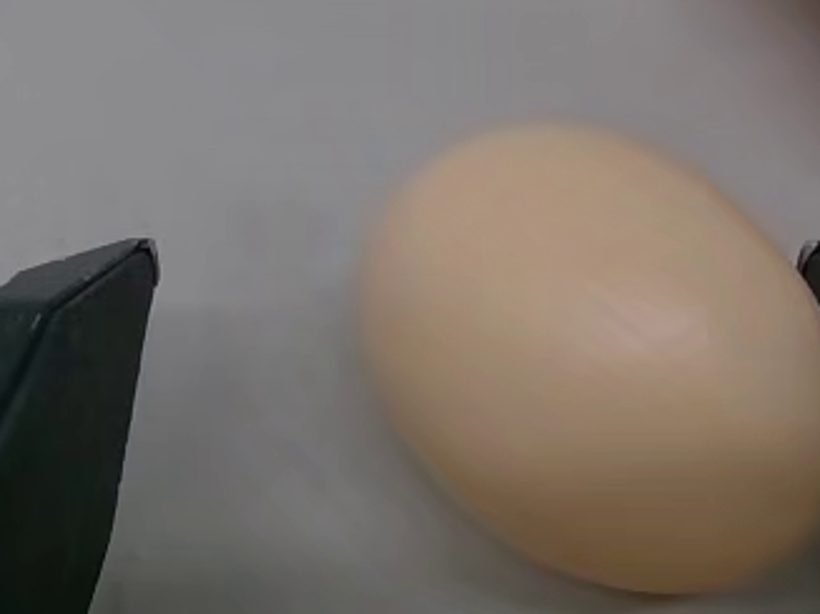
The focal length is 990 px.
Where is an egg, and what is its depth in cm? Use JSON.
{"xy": [605, 364], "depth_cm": 8.0}
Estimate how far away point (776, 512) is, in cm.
8.3
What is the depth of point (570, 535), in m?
0.088
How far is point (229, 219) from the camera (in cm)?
12.5
